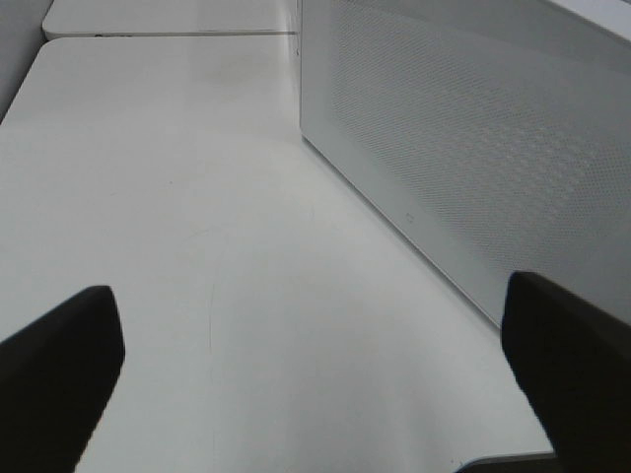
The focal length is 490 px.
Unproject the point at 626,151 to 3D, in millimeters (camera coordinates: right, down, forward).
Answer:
(154, -31, 242)

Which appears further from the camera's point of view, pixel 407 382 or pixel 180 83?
pixel 180 83

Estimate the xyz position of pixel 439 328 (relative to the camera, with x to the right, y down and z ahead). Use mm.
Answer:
(103, 93, 400)

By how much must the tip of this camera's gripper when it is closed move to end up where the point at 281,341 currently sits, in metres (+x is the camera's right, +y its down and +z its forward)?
(-0.026, 0.069, 0.268)

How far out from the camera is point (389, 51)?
1.186 ft

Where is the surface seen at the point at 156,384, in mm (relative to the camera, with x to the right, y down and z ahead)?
(-117, 126, 364)

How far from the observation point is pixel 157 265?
0.433 meters

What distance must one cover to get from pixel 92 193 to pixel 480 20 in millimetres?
388

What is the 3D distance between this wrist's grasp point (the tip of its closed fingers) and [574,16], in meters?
0.210

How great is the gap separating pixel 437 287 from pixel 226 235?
19.8 cm

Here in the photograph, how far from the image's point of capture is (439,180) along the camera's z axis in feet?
1.225

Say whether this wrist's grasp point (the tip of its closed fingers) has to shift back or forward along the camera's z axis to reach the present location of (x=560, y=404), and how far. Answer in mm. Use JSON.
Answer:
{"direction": "back", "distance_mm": 20}

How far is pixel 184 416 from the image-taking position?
0.349m

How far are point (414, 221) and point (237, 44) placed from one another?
1.309ft

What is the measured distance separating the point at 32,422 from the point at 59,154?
1.651 feet

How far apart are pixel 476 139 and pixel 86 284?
335 millimetres

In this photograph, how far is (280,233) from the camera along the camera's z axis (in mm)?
461

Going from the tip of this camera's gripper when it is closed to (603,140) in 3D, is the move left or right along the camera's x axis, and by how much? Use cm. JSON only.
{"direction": "right", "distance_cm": 14.7}

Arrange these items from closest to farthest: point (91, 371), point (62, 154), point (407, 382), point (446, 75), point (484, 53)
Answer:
1. point (91, 371)
2. point (484, 53)
3. point (446, 75)
4. point (407, 382)
5. point (62, 154)

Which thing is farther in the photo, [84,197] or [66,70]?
[66,70]

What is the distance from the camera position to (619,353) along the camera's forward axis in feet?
0.271

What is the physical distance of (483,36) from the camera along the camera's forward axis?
0.286 m

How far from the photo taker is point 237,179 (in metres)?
0.506

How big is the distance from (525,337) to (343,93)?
0.352 m

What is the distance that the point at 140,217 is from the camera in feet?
1.540

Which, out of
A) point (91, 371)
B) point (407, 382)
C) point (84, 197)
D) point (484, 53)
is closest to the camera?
point (91, 371)

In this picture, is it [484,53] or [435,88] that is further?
[435,88]
